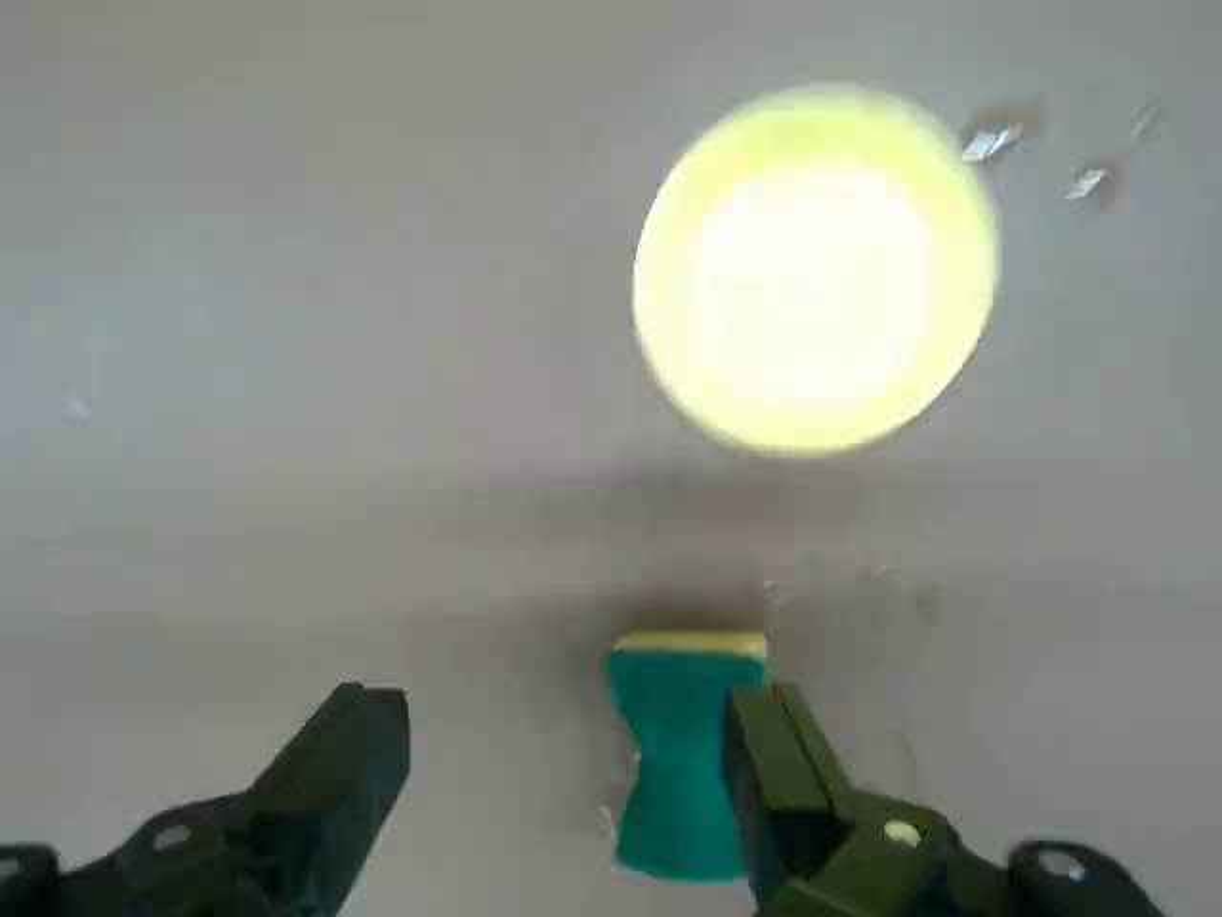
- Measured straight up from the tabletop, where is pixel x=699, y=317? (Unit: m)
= 0.017
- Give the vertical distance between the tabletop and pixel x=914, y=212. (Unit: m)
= 0.018
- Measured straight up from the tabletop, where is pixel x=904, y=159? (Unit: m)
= 0.031
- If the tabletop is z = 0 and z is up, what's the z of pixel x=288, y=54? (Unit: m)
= 0.000
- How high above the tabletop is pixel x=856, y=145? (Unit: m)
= 0.028
